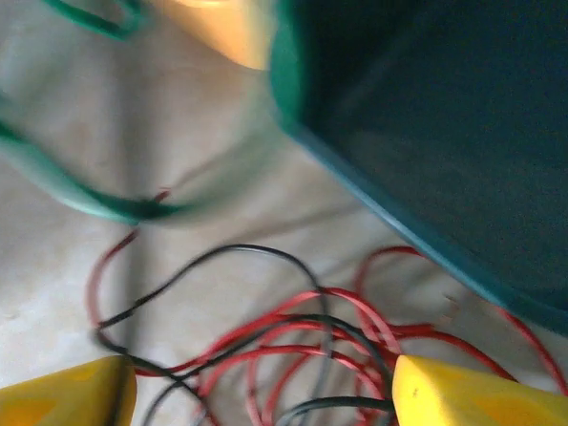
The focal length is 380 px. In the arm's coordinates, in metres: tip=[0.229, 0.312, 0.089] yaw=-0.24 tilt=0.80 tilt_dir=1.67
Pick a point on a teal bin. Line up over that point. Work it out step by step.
Teal bin: at (431, 104)
Spot straight below the gripper: (322, 361)
Error right in the picture ~ 0.058 m
Error up in the picture ~ 0.115 m
Picture right, in the arm's axes = (cos(yaw), sin(yaw)) = (cos(-0.24), sin(-0.24)) = (0.971, -0.238)
Picture up, in the arm's axes = (-sin(yaw), cos(yaw)) = (0.238, 0.971)
Move = error right * picture right + error up * picture up = 0.058 * (0.971, -0.238) + 0.115 * (0.238, 0.971) = (0.084, 0.098) m
Target = tip + move = (0.229, 0.312) + (0.084, 0.098) = (0.313, 0.410) m
Distance to move = sqrt(0.084**2 + 0.098**2) = 0.129 m
Lined up before the move (within 0.02 m)? 0.129 >= 0.02, so no
